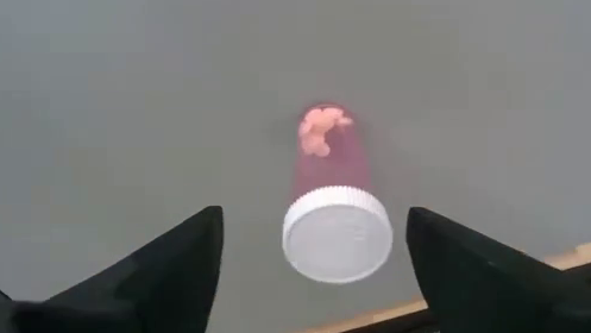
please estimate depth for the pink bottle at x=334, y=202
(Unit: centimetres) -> 8.5 cm
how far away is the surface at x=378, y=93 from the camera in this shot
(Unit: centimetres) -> 13.6 cm
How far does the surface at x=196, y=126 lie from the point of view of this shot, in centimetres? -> 14.5 cm
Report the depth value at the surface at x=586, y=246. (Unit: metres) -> 0.175 m
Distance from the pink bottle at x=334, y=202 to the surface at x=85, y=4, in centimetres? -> 10.5 cm
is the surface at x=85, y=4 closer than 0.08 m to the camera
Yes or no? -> no
